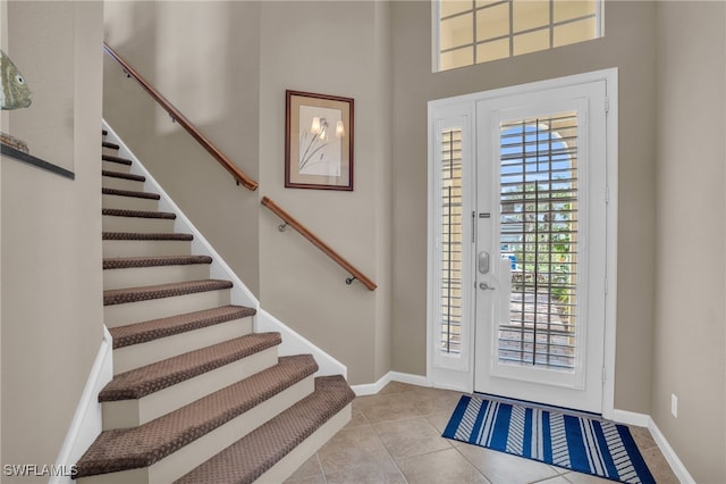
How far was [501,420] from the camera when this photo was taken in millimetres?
2496

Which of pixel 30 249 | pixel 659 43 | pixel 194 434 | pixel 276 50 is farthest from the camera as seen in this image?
pixel 276 50

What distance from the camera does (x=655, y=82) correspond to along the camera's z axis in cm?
234

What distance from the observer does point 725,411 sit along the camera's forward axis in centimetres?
150

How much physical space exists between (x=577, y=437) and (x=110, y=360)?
2578 millimetres

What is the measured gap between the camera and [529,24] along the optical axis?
9.10 ft

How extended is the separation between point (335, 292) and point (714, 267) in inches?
83.7

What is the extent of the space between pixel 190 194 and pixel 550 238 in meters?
2.73

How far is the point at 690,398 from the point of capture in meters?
1.82

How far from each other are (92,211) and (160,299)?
2.42 ft

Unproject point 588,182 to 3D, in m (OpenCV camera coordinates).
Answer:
(1.50, -0.40, 2.54)

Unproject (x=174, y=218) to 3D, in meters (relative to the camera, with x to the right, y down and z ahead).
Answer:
(-1.52, -0.19, 3.07)

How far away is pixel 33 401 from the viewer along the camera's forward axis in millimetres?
1146

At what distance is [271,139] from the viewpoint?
273 cm

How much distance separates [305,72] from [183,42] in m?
1.10

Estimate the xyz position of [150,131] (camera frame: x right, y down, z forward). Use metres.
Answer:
(-1.81, -0.94, 3.25)

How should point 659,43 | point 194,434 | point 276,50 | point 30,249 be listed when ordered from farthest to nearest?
point 276,50 → point 659,43 → point 194,434 → point 30,249

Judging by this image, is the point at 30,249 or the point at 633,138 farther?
the point at 633,138

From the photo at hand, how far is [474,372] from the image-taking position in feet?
9.57

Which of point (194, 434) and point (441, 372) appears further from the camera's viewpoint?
point (441, 372)

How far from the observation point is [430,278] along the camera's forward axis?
305 centimetres

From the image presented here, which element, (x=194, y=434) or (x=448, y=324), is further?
(x=448, y=324)

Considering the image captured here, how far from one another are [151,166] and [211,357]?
196 cm
